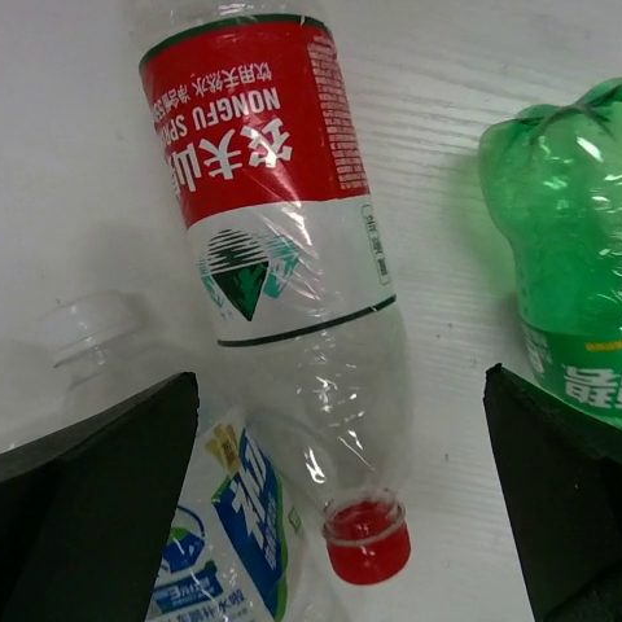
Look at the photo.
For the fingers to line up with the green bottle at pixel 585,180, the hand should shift 70mm to the right.
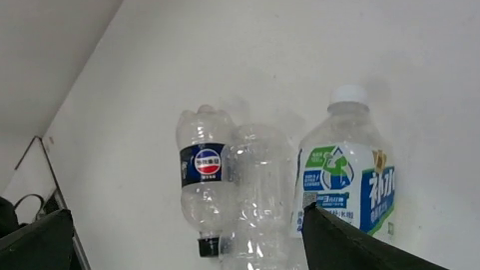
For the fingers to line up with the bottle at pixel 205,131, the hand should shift 10mm to the right.
